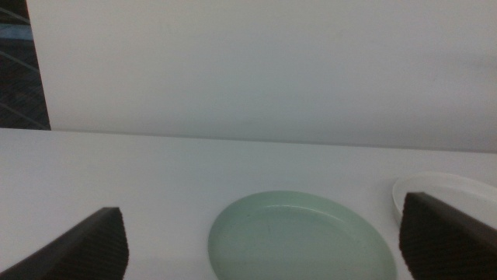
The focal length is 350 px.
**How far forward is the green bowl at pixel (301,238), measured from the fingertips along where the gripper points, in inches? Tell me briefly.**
The axial distance from the jaws to the green bowl at pixel (301,238) is 8.5 inches.

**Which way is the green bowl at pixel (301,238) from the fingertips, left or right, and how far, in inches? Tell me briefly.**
Measured left/right from the fingertips, the green bowl at pixel (301,238) sits 2.1 inches right.

